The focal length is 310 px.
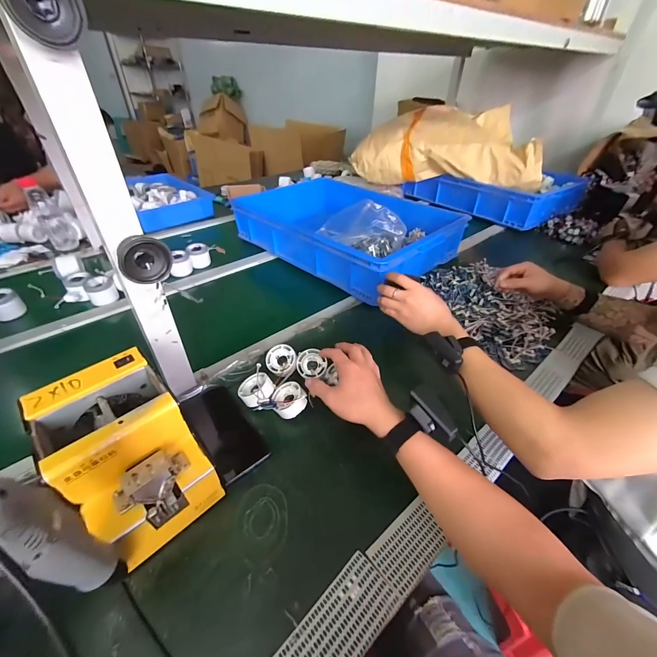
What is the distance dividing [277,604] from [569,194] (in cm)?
145.3

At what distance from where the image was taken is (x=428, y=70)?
168.8 centimetres

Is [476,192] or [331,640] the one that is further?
[476,192]

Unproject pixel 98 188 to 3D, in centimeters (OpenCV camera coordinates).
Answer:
(-23.5, -14.3, 31.6)

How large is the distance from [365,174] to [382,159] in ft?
0.265

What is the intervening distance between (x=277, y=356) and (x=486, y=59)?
194.2 centimetres

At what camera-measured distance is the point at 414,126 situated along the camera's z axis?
114.0 cm

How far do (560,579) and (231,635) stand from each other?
0.317 m

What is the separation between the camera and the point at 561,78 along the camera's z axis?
1.393m

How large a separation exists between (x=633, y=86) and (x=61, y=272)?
1942 mm

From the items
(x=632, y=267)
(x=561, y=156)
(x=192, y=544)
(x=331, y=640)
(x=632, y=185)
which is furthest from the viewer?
(x=561, y=156)

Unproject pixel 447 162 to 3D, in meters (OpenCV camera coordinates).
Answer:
(0.433, -0.603, 1.125)

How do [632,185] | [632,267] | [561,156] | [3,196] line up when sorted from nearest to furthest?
[632,267] < [3,196] < [632,185] < [561,156]

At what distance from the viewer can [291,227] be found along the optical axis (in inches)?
31.61

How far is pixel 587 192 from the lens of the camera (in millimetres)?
1247

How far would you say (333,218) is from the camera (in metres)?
0.862

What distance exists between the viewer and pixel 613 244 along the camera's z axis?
93.1 centimetres

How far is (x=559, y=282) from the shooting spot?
662 millimetres

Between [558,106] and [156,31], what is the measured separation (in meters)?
1.690

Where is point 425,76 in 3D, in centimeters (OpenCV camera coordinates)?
(54.0, -139.6, 172.0)

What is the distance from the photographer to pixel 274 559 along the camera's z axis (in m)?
0.353

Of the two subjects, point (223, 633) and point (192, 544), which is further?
point (192, 544)
